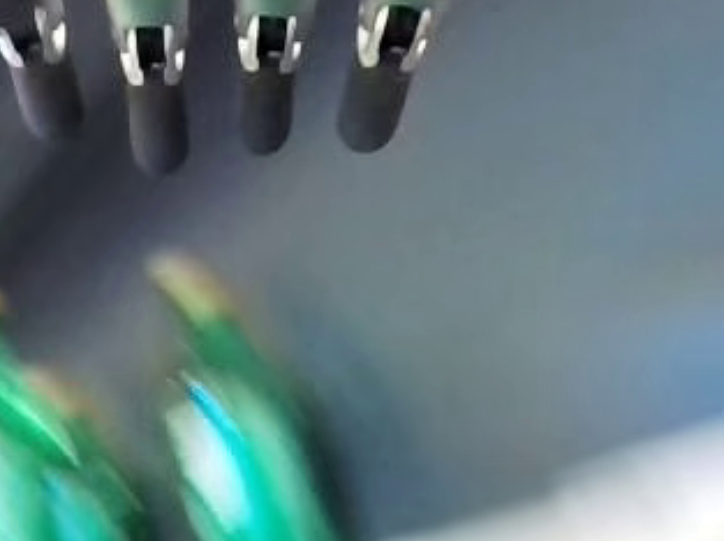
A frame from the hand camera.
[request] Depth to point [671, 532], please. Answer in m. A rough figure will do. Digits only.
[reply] 0.30
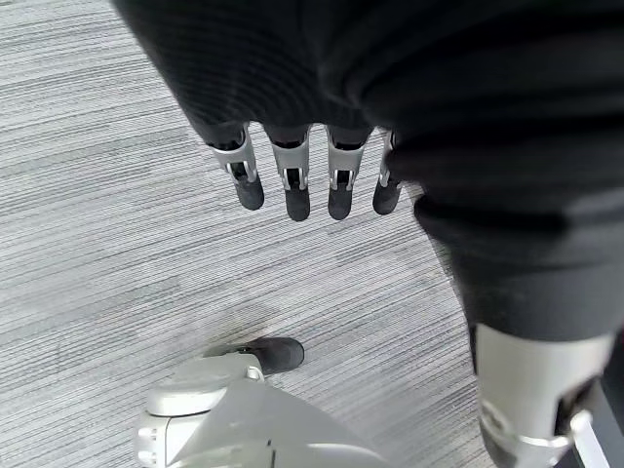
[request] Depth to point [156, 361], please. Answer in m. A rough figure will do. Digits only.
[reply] 0.50
